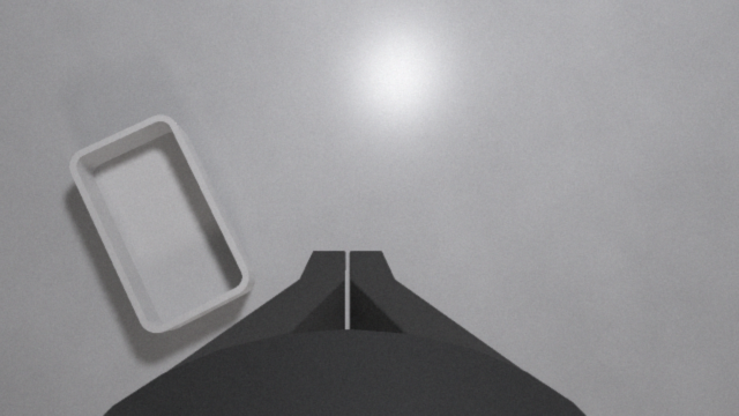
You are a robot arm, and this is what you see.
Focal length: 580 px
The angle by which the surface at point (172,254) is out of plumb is 90°.
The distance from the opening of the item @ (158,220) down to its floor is 0.7 inches.
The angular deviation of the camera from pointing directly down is 9°.
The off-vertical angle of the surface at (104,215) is 1°.
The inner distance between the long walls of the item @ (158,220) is 1.8 inches.
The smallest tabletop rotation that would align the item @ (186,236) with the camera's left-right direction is 63°.
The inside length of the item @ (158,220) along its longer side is 3.3 inches.
